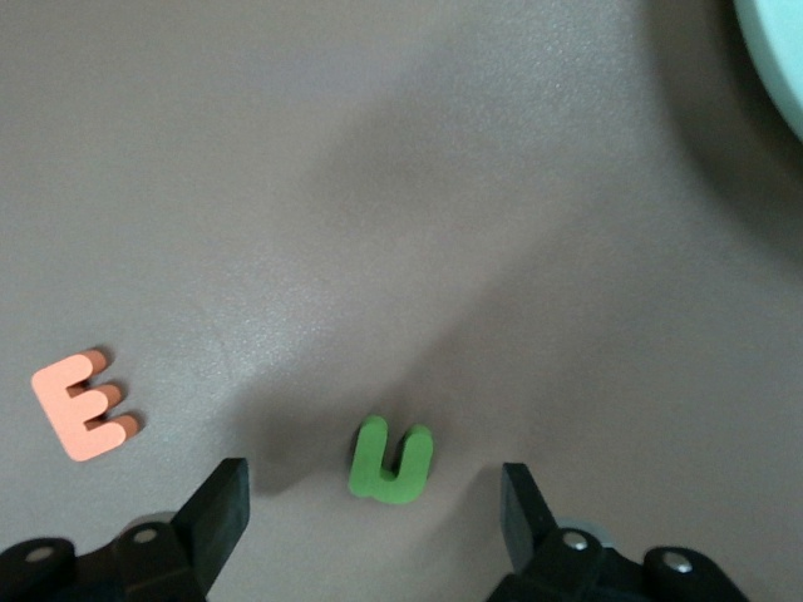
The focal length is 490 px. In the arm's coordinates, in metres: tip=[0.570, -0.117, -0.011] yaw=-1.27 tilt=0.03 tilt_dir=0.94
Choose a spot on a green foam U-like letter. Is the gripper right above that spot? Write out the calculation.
Green foam U-like letter: pixel (374, 482)
Going straight down, the gripper lands at: (374, 490)
Offset right in the picture: about 0.001 m
Offset up in the picture: about 0.009 m
Picture right, in the arm's axes = (cos(yaw), sin(yaw)) = (cos(-1.27), sin(-1.27)) = (0.296, -0.955)
Picture up, in the arm's axes = (-sin(yaw), cos(yaw)) = (0.955, 0.296)
Move = offset right * picture right + offset up * picture up = 0.001 * (0.296, -0.955) + 0.009 * (0.955, 0.296) = (0.009, 0.002) m
Target = tip + move = (0.570, -0.117) + (0.009, 0.002) = (0.579, -0.115) m
Distance to move = sqrt(0.009^2 + 0.002^2) = 0.009 m
Lined up (within 0.02 m)? 0.009 < 0.02, so yes
